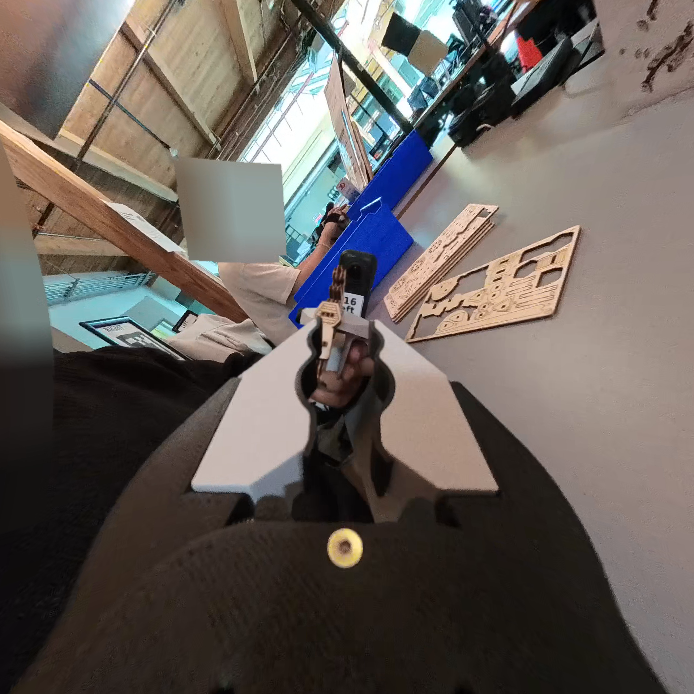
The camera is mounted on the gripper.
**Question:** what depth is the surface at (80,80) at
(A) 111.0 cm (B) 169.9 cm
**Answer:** (B) 169.9 cm

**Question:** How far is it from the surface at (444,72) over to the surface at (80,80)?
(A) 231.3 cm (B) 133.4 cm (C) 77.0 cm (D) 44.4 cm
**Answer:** (A) 231.3 cm

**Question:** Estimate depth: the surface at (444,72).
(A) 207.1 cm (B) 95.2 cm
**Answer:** (A) 207.1 cm

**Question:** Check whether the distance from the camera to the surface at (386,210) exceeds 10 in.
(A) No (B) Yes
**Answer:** (B) Yes

